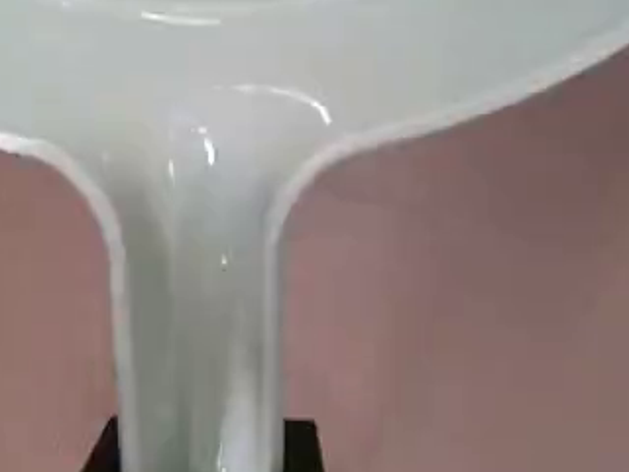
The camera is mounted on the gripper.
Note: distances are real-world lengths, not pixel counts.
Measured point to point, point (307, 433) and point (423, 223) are 279 mm apart.
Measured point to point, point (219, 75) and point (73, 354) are 400 mm apart.
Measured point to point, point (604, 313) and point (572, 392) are 52 mm apart.
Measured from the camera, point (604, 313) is 411 mm away.
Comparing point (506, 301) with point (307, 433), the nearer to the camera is point (307, 433).
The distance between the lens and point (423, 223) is 412 mm.
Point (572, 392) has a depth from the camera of 435 mm.
